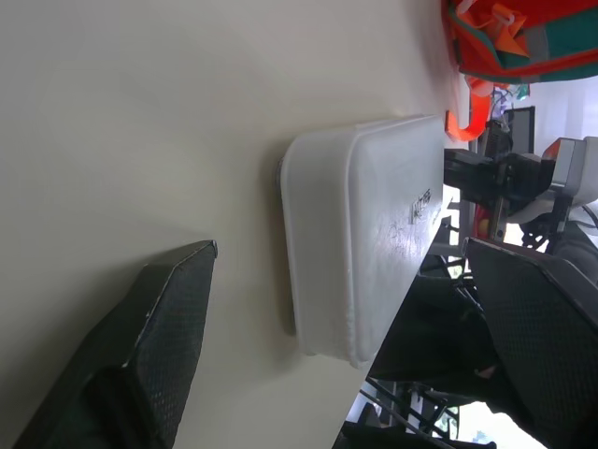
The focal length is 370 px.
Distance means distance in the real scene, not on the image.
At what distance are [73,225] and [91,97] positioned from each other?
0.03 m

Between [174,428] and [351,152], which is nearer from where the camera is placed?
[174,428]

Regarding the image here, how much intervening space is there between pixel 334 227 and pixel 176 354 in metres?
0.05

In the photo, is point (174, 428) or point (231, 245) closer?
point (174, 428)

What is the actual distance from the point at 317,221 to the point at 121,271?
0.05 m

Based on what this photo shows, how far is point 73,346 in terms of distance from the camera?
0.07 m

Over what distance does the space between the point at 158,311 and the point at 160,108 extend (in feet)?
0.15

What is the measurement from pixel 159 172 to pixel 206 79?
0.03 metres

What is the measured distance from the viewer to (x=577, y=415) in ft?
0.20

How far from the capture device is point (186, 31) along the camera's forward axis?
0.09 m

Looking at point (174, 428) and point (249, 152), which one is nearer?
point (174, 428)

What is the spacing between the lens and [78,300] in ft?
0.24

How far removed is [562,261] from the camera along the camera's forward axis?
7.2cm

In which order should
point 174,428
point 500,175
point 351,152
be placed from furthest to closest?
1. point 500,175
2. point 351,152
3. point 174,428

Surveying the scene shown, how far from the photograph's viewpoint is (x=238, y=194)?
0.11 m

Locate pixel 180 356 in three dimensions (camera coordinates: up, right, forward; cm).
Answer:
(-2.5, -2.3, 7.1)

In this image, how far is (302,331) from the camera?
0.12 meters

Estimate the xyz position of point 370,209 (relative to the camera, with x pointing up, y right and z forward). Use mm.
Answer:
(5, 21, 107)

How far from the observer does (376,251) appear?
0.12 m

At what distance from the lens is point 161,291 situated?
0.216 ft

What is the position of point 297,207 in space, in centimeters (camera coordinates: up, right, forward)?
(0.5, 0.0, 10.6)

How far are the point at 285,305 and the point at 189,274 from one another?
62 mm

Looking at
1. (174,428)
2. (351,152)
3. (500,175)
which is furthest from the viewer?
(500,175)
